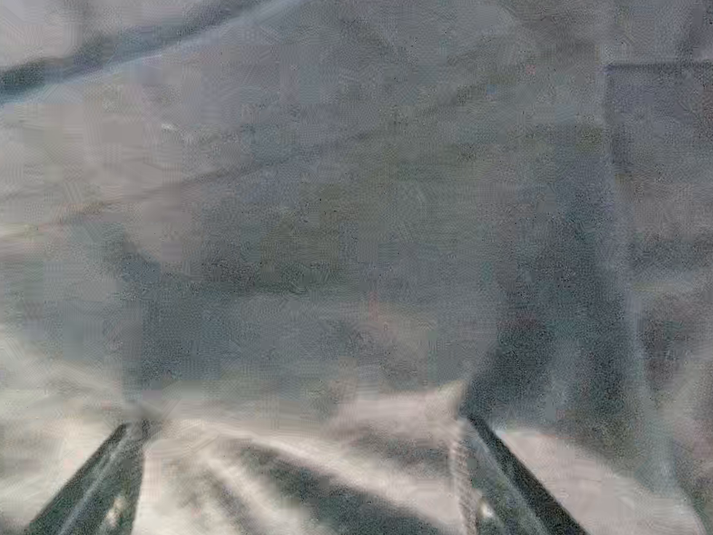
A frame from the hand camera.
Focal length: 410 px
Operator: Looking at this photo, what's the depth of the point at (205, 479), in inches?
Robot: About 4.3 in from the camera.
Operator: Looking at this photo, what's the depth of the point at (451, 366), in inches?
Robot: About 4.2 in from the camera.
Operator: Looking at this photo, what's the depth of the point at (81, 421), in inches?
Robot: About 3.9 in from the camera.
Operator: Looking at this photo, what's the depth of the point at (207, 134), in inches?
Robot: About 3.3 in from the camera.
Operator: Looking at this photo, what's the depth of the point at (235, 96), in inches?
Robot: About 3.3 in from the camera.
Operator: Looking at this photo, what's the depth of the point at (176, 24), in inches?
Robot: About 3.2 in from the camera.
